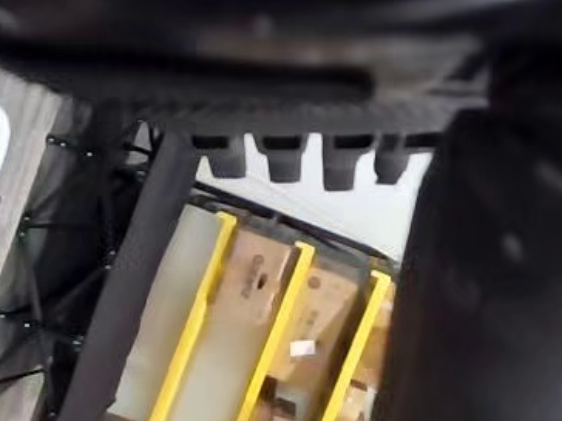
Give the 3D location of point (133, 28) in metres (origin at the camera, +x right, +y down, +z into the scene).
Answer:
(-0.016, -0.020, 0.053)

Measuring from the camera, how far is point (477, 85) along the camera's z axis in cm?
5.6

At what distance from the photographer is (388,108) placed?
0.215ft

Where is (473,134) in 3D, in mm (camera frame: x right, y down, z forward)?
(23, -9, 53)

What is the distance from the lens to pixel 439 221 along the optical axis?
56mm

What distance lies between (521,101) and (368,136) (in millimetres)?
45

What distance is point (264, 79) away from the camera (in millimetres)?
60

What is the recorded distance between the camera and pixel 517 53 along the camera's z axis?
0.051 m

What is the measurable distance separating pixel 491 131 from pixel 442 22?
0.014m

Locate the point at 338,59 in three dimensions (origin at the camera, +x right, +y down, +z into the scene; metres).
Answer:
(0.007, -0.018, 0.055)

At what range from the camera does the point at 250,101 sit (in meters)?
0.065

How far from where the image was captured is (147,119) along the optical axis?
0.074 meters

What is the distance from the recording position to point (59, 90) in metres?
0.065

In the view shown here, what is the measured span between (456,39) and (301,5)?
0.057 ft

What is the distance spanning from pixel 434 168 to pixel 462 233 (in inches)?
0.42

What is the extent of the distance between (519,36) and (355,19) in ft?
0.059

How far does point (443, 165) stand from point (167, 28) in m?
0.036

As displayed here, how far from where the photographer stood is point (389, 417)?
6.4cm
